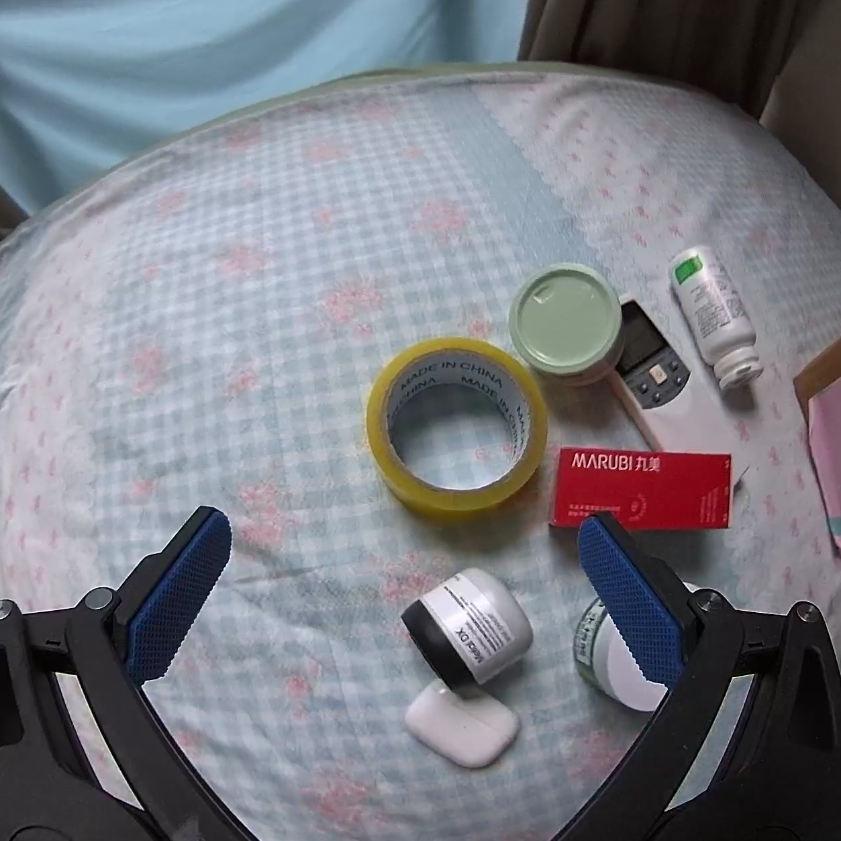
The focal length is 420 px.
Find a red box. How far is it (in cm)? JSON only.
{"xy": [654, 488], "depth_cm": 18.2}
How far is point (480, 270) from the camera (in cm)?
29.4
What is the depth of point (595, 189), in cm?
32.9
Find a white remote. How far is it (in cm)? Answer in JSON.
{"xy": [676, 409], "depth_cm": 22.8}
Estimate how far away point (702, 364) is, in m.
0.257
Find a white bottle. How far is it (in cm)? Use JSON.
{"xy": [725, 333], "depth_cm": 22.6}
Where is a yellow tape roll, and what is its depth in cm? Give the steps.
Position in the image: (474, 364)
Edges: (373, 454), (541, 395)
Apparent size = sqrt((541 - 373)^2 + (454 - 395)^2) = 178 px
Actual size: about 9.5 cm
Depth = focal length * actual size / apparent size = 420 * 9.5 / 178 = 22.4 cm
